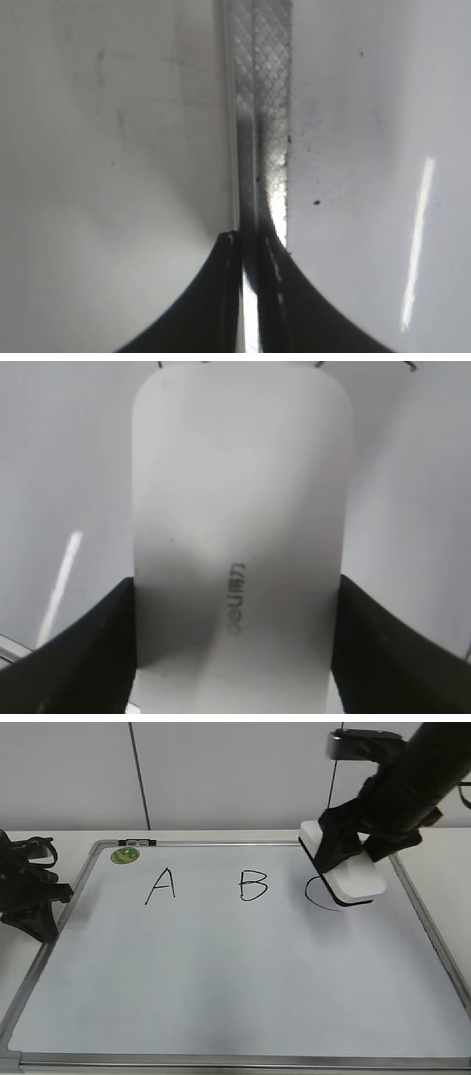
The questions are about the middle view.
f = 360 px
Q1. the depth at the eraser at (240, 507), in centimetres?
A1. It's roughly 10.3 centimetres from the lens.

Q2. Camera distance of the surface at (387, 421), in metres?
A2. I'd say 0.263 metres.

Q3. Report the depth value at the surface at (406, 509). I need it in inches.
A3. The camera is 10.3 inches from the surface at (406, 509).

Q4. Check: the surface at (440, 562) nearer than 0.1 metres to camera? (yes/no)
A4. No.

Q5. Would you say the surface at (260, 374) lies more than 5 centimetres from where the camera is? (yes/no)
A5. Yes.

